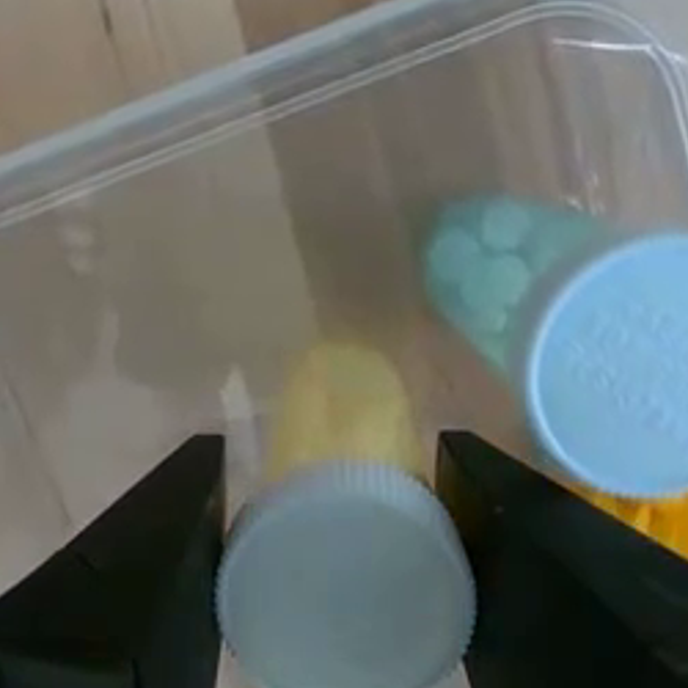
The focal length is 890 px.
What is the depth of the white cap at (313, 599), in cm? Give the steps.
Actual span ≈ 2.4 cm
Edges: (224, 630), (459, 551)
Span in the image = √((459 − 224)² + (630 − 551)²) = 248 px
Depth = focal length × actual span / span in the image = 890 × 2.4 / 248 = 8.6 cm
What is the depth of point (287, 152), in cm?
14.4
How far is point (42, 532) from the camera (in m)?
0.16
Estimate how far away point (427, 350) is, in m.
0.15
